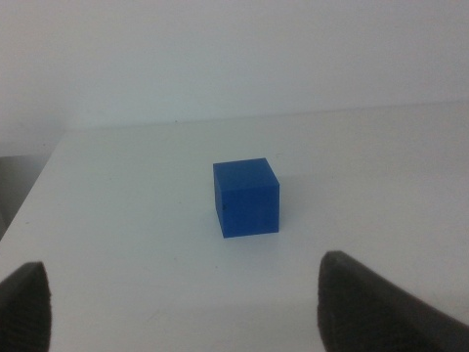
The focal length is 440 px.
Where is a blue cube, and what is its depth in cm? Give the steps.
Pixel: (247, 198)
Edge pixels: (243, 161), (252, 234)
Apparent size = √((252 - 243)² + (234 - 161)²) = 74 px
True size ≈ 6.7 cm
Distance from the camera = focal length · true size / apparent size = 440 · 6.7 / 74 = 39.8 cm
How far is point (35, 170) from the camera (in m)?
0.70
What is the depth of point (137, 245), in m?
0.41
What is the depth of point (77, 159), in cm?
58.2
